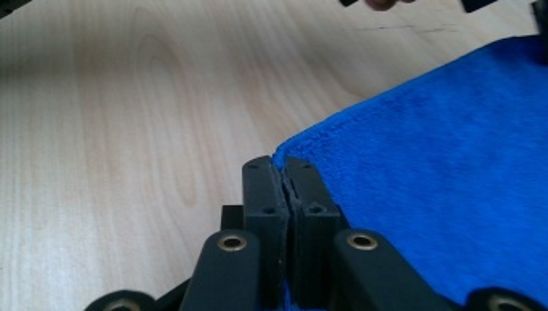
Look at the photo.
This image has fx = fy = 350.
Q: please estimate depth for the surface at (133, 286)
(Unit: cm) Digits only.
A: 14.0
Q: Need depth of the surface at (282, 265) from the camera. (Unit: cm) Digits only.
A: 7.8
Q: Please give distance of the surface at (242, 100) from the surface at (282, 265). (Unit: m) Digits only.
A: 0.149
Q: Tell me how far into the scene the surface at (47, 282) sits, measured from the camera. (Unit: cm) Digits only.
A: 13.2
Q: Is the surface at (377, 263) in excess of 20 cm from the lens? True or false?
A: false
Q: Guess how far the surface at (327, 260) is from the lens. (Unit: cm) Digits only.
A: 7.6
